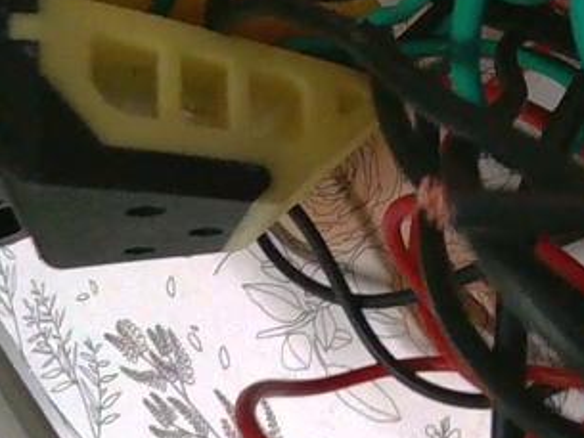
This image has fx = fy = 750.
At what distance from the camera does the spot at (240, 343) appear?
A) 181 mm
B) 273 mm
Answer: A) 181 mm
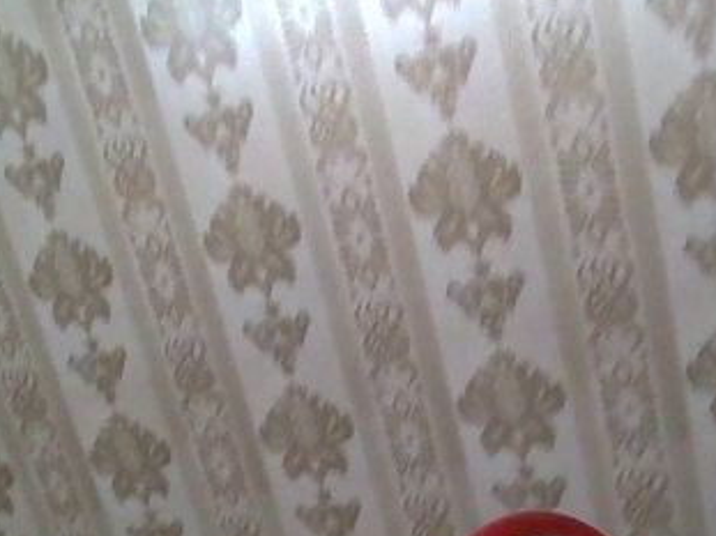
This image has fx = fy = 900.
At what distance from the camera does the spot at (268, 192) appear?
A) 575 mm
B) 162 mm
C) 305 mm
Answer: A) 575 mm
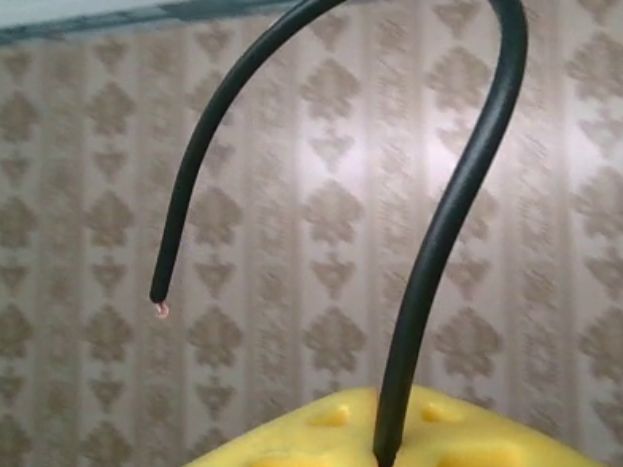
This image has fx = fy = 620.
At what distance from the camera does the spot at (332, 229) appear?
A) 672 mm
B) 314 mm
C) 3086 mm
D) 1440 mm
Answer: A) 672 mm
